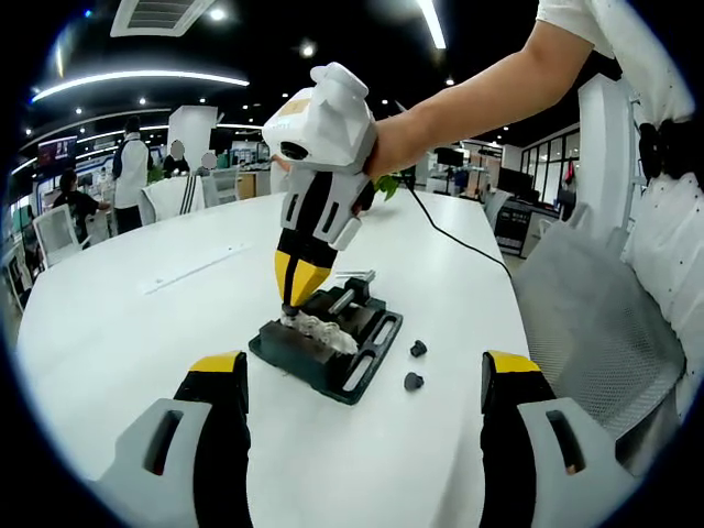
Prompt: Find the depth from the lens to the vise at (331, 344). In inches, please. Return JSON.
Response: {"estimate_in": 7.7}

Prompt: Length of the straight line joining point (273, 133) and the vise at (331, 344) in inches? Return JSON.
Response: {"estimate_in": 7.1}

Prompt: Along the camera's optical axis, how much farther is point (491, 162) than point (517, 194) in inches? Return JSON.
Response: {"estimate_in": 103.3}

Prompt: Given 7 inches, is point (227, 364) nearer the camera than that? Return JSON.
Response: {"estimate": true}

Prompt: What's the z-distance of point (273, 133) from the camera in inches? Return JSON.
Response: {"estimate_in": 5.7}

